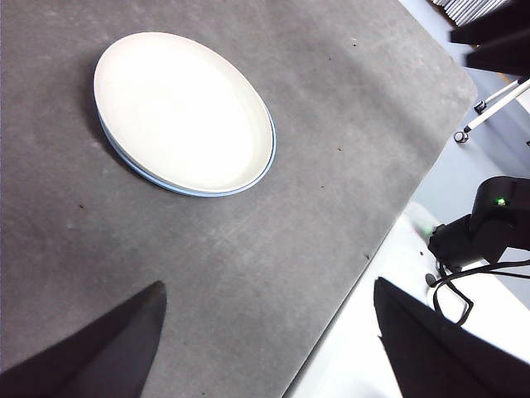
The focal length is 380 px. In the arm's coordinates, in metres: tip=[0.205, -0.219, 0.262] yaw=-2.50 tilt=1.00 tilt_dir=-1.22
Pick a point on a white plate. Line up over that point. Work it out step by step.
White plate: at (181, 112)
Spot straight below the gripper: (155, 386)
Gap right in the picture ≈ -0.019 m, ignoring height (the point only appears right of the landing spot because of the viewpoint)
Gap up in the picture ≈ 0.285 m
Picture right, in the arm's axes = (cos(yaw), sin(yaw)) = (cos(-2.50), sin(-2.50)) = (-0.801, -0.598)
Picture up, in the arm's axes = (-sin(yaw), cos(yaw)) = (0.598, -0.801)
Move = gap right × picture right + gap up × picture up = -0.019 × (-0.801, -0.598) + 0.285 × (0.598, -0.801) = (0.186, -0.217) m
New position = tip + move = (0.205, -0.219) + (0.186, -0.217) = (0.391, -0.436) m
Length of the move = √(0.186² + (-0.217)²) = 0.286 m
Lined up before moving (within 0.02 m)? 0.286 ≥ 0.02, so no
